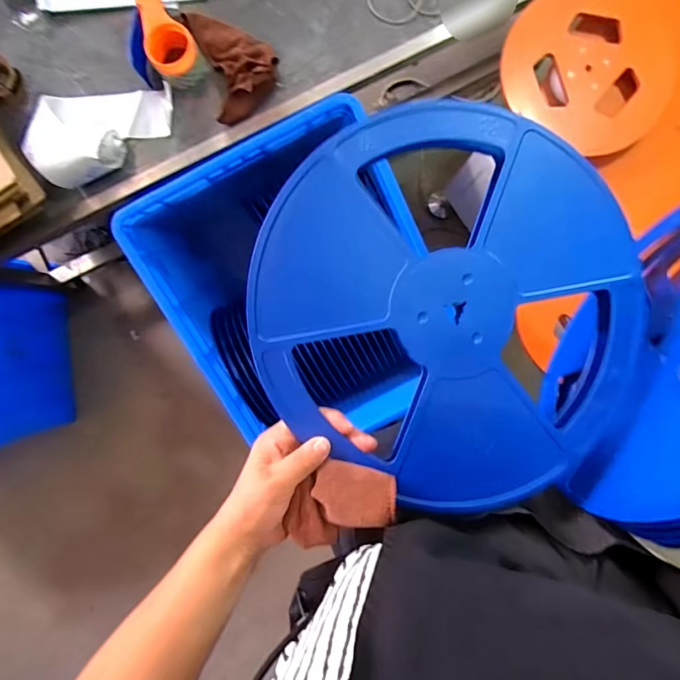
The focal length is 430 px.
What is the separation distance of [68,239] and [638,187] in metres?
1.358

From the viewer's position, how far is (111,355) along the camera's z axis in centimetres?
129.0

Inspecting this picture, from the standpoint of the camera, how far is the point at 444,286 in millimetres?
339

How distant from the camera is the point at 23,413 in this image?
3.581ft

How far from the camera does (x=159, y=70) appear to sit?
72.8cm

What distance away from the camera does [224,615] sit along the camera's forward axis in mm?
345

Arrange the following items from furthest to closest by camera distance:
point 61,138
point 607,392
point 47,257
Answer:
point 47,257 > point 61,138 > point 607,392

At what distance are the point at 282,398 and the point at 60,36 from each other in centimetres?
86.9

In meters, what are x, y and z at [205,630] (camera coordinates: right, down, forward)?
(-0.103, 0.222, 0.331)

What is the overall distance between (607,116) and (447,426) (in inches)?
26.43

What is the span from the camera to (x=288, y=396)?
345mm

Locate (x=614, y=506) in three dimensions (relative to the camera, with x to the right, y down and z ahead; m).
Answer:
(0.219, 0.133, 0.344)

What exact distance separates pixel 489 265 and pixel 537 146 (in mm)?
104

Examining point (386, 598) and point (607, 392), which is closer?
point (386, 598)

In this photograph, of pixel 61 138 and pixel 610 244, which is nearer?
pixel 610 244

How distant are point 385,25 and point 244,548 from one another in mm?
871

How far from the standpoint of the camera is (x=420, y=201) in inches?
48.21

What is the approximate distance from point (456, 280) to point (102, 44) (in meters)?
0.838

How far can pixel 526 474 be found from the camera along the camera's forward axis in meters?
0.353

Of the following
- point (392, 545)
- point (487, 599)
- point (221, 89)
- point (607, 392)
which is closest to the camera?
point (487, 599)

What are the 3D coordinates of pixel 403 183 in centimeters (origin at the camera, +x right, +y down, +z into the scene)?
(17.6, -43.1, 117.5)

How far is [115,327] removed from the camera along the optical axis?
1.261m

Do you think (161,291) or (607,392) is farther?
(161,291)
